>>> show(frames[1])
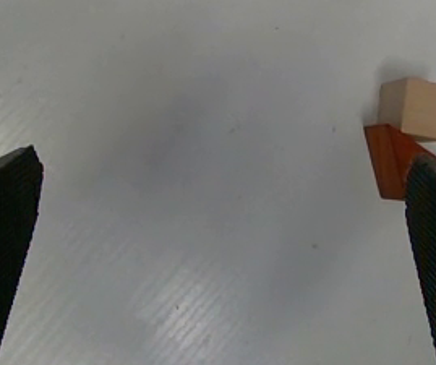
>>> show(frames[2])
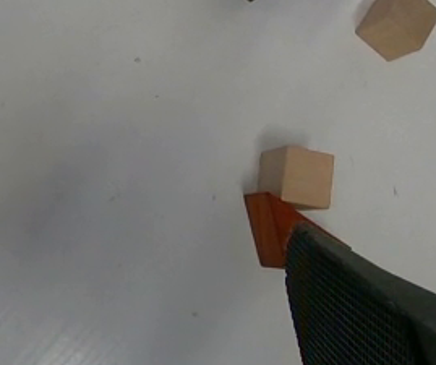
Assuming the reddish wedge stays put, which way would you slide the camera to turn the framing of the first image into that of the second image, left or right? right
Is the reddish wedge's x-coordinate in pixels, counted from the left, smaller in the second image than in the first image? yes
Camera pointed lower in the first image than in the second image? yes
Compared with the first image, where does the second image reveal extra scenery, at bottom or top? top
